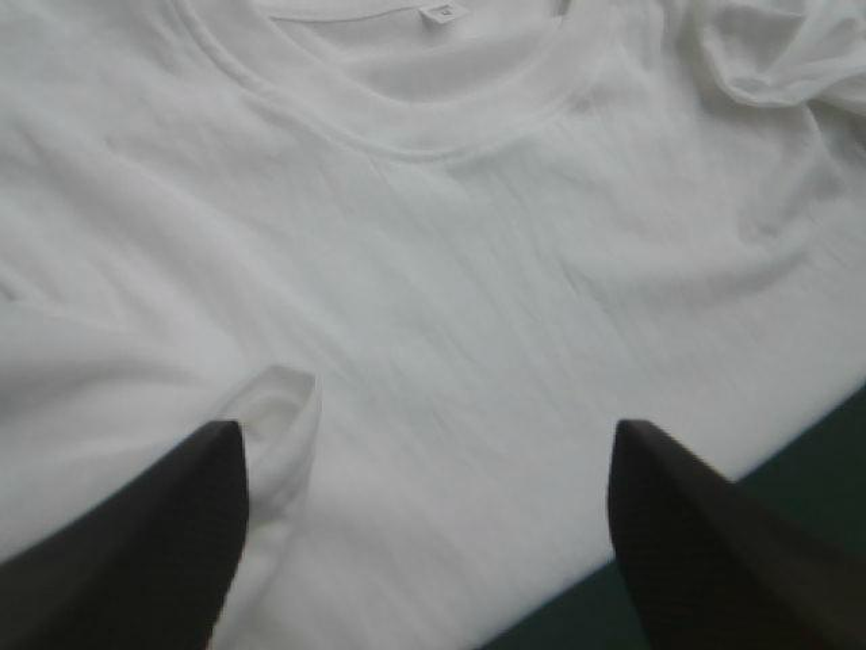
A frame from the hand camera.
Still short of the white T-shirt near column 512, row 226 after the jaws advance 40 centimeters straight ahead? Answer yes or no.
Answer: No.
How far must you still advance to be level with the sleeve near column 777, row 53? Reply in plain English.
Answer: The along-axis distance from the fingertips to the sleeve near column 777, row 53 works out to 23.3 centimeters.
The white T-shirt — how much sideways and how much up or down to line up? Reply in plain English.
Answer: Lining up the fingers on the white T-shirt means moving them 3.2 centimeters to the right and 0.4 centimeters up.
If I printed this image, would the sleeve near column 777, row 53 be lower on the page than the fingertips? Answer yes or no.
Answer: No.
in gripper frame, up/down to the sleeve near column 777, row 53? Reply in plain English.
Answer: Viewed through the wrist-mounted camera, the sleeve near column 777, row 53 is displaced vertically from the gripper's boresight by 6.4 centimeters up.
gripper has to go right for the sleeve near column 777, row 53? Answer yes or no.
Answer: Yes.
